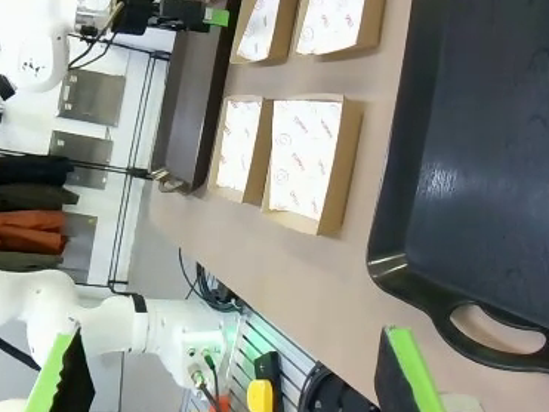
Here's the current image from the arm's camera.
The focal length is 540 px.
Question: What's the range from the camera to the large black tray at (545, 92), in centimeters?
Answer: 34.6

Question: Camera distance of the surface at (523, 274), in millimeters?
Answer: 349

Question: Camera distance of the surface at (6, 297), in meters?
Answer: 0.866

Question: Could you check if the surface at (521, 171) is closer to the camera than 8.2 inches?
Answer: No

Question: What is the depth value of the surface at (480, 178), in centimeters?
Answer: 39.4

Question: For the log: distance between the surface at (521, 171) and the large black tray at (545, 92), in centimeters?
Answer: 5.9

